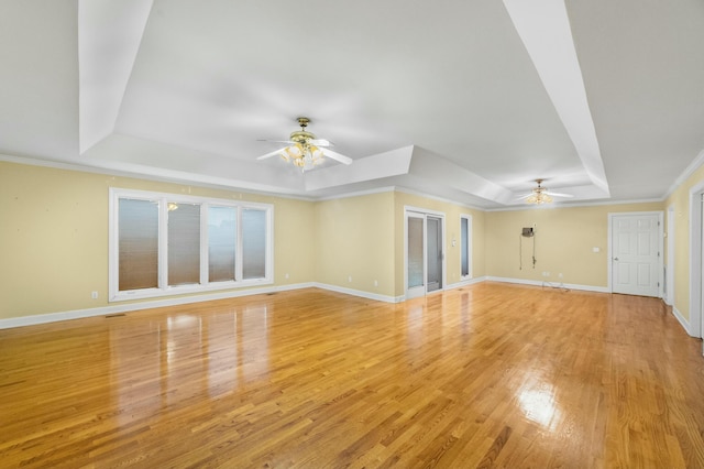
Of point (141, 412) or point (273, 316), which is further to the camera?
point (273, 316)

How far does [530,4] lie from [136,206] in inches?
265

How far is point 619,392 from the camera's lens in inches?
104

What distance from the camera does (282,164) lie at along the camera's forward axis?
19.8ft

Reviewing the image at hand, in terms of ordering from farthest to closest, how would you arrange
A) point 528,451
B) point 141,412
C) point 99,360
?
point 99,360 > point 141,412 > point 528,451

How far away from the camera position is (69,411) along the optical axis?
232cm

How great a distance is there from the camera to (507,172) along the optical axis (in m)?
6.04

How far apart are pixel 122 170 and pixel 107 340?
9.86ft

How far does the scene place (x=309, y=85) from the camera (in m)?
2.81

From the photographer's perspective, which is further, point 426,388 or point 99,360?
point 99,360

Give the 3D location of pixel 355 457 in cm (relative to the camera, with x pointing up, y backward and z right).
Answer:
(-140, -182, 2)

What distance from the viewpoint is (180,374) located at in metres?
2.96

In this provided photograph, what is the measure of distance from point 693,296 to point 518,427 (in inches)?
174

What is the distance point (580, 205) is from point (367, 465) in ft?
30.7

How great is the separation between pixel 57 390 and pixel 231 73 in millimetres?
3336

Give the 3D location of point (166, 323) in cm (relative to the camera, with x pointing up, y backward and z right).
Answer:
(-146, -475, -306)

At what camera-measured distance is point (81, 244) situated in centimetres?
505

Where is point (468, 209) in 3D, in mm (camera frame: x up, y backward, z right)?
(783, -9109, 3673)

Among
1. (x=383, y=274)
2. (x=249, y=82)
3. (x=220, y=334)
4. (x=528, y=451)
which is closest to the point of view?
(x=528, y=451)

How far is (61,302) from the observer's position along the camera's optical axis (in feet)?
15.9

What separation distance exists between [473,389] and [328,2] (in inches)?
129

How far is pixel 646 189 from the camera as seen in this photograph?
6211 mm

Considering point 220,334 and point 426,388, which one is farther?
point 220,334
